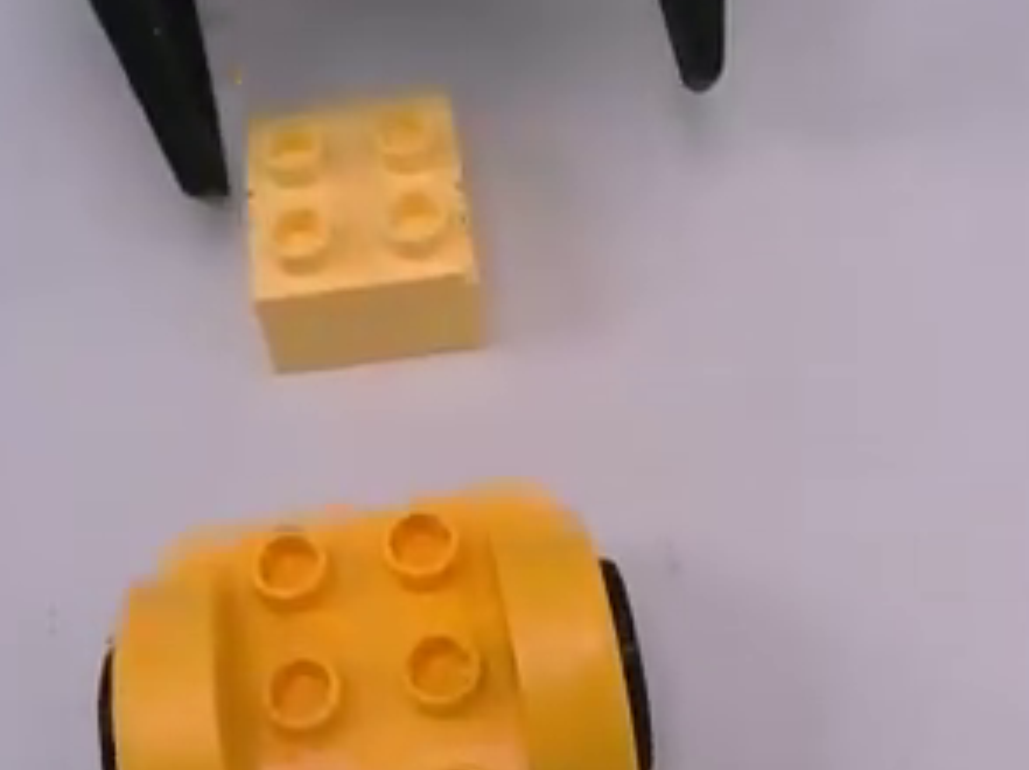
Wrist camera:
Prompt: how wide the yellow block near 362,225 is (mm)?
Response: My estimate is 32 mm.

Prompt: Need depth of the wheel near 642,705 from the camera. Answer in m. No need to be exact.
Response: The depth is 0.16 m.

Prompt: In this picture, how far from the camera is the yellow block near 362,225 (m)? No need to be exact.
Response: 0.20 m.

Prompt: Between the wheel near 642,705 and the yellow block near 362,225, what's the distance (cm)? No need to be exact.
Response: It's about 8 cm.

